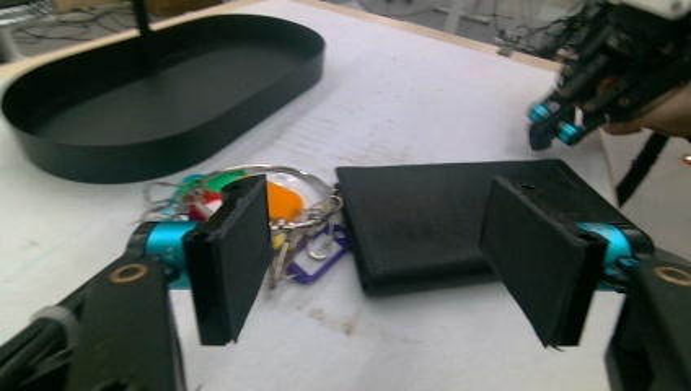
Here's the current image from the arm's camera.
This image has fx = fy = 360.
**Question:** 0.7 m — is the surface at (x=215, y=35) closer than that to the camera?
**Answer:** Yep.

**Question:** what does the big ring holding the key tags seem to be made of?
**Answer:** it seems to be made of shiny metal.

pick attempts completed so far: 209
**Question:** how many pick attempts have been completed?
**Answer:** 209 pick attempts

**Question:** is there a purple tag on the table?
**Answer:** yes, there is

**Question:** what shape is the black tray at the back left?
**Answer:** it's a long oval with rounded ends.

